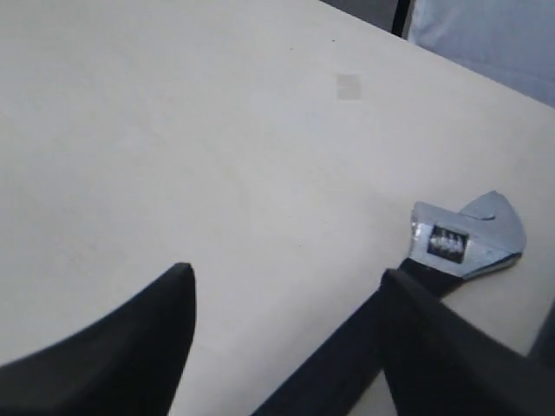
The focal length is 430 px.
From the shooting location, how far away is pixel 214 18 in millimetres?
353

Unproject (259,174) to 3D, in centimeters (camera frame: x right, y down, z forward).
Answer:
(-1.0, -0.9, 23.8)

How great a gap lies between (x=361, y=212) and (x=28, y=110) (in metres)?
0.213

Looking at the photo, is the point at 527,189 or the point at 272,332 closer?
the point at 272,332

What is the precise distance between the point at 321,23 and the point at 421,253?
227mm

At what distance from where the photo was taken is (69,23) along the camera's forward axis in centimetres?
34.1

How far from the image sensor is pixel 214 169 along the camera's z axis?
24.0 cm

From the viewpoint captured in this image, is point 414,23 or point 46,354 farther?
point 414,23

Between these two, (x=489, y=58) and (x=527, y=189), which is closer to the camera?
(x=527, y=189)

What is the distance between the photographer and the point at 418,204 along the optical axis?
0.217m

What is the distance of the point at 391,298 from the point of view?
0.106 m

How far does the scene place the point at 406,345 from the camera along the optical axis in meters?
0.097

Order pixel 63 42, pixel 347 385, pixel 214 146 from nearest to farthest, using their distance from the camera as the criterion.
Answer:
pixel 347 385, pixel 214 146, pixel 63 42

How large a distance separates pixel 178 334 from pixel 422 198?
16.6cm

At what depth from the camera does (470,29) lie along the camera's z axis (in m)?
0.710

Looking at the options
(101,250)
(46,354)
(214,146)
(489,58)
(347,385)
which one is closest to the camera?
(46,354)

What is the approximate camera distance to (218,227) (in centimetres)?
21.3

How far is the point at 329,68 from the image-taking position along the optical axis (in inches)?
12.17

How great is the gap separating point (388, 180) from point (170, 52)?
0.188 meters

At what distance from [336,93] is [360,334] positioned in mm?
170

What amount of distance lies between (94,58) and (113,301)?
0.199m

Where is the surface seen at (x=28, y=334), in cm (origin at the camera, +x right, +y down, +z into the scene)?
(-10.1, 5.9, 17.5)

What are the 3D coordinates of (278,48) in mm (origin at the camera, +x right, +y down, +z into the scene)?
(2, -108, 326)
